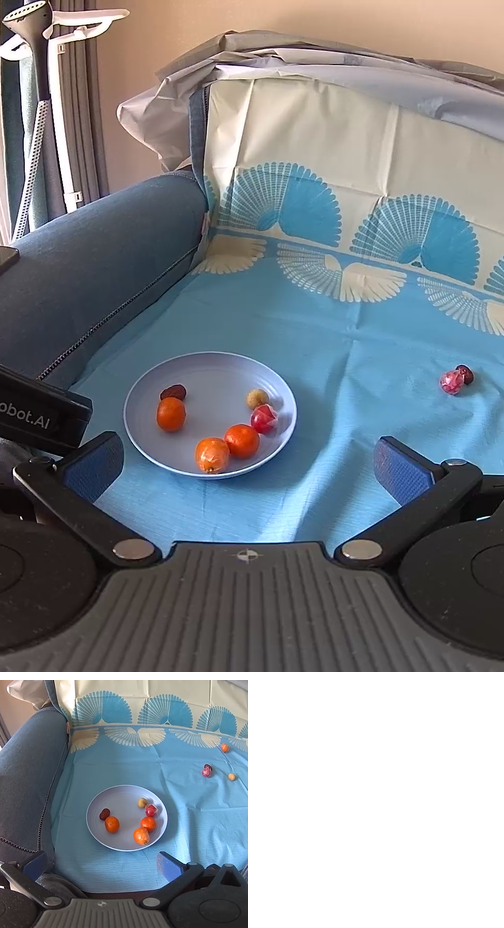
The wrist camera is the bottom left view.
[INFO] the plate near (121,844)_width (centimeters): 19.9
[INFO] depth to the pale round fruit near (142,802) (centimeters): 42.4
